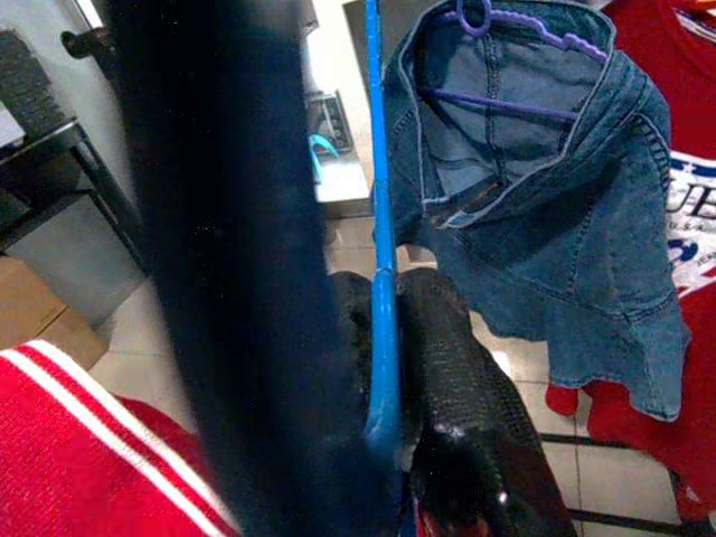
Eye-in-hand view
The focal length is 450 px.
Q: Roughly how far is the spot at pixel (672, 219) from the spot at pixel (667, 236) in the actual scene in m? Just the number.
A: 0.016
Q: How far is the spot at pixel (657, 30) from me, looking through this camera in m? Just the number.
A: 0.354
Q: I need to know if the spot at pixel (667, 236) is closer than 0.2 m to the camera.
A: No.
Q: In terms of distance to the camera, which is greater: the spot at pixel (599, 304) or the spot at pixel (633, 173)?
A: spot at pixel (599, 304)
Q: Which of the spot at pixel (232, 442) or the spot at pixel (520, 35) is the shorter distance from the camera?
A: spot at pixel (232, 442)
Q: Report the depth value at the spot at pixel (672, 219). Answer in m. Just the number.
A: 0.391
